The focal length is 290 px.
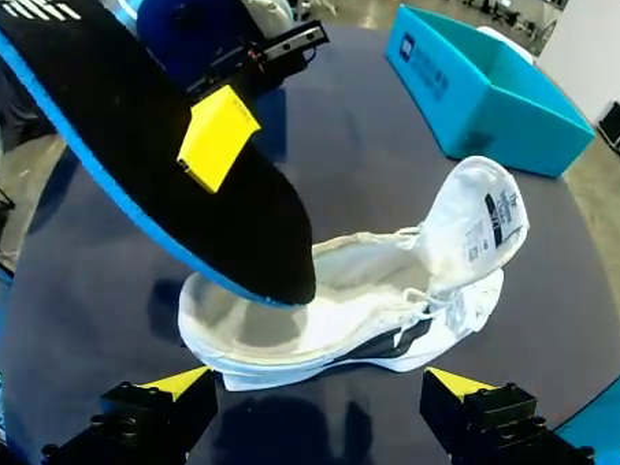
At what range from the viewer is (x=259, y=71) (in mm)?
148

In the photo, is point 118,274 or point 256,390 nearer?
point 256,390

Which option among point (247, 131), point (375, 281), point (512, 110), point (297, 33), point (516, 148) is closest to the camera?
point (247, 131)

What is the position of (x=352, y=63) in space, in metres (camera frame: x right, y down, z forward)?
(0.084, -0.357, 0.526)

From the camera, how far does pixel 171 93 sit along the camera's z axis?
9.6 centimetres

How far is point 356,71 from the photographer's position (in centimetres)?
50.6

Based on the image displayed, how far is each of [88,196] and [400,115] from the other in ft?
1.603

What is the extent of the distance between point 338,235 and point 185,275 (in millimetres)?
163

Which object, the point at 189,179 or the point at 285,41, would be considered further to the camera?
the point at 285,41

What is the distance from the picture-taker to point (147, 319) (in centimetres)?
23.9

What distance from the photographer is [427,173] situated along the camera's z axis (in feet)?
1.207

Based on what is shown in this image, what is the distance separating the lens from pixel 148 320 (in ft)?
0.784

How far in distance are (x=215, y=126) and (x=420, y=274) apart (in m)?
0.153

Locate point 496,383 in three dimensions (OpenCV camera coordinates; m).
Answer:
(0.197, 0.154, 0.226)

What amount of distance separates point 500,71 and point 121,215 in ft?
2.743

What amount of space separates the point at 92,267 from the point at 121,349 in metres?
0.107

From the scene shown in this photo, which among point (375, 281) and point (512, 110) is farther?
point (512, 110)

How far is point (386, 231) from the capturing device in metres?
0.312

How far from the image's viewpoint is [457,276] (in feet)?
0.516

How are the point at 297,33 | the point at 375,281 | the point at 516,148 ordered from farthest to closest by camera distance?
the point at 516,148
the point at 375,281
the point at 297,33

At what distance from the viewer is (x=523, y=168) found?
40.1cm

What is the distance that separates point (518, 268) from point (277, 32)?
1.209 feet

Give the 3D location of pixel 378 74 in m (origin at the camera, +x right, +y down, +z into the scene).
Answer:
(0.133, -0.324, 0.510)
